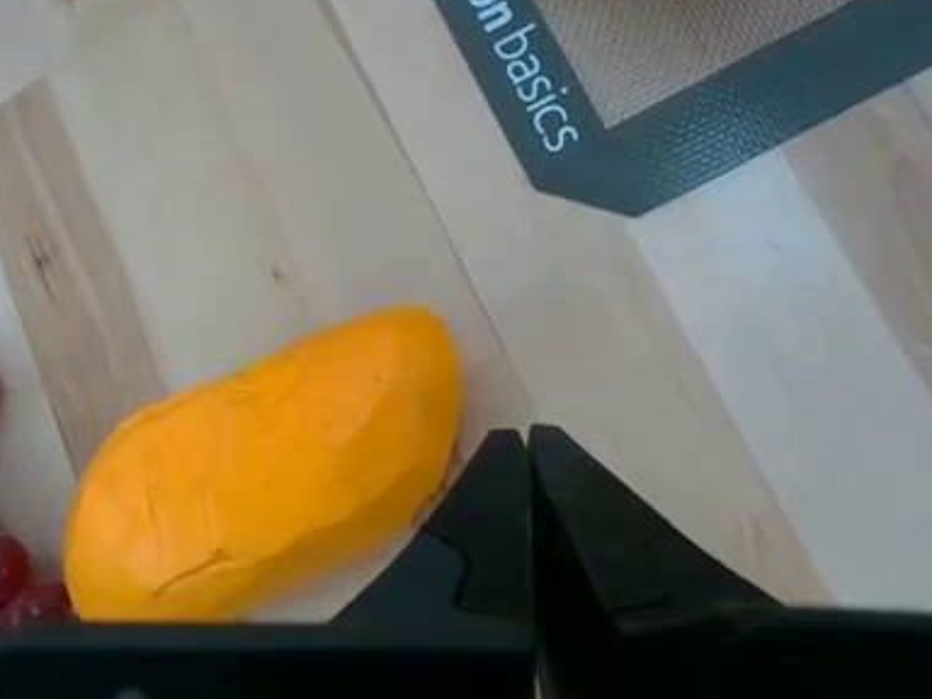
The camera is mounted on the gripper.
[request] Along its longest axis, how long is the mango? In centimeters, please. Answer in a sentence.
[reply] Taking its longest dimension, the mango measures about 10.2 cm.
[request] What's the mango's width? In centimeters, please. Answer in a sentence.
[reply] To grasp the mango, the gripper must open about 5.1 cm.
[request] i need the depth for the mango
In centimeters, please. Answer in a sentence.
[reply] The mango has a depth from the camera of 17.4 cm.
